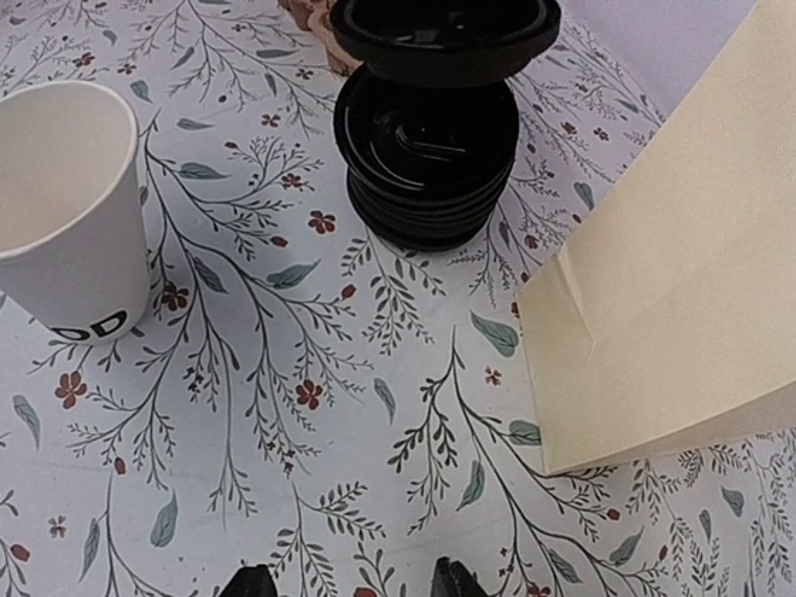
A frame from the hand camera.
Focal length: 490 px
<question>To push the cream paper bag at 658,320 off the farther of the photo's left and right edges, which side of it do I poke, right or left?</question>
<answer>right</answer>
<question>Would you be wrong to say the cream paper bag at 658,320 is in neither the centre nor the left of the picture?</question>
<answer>no</answer>
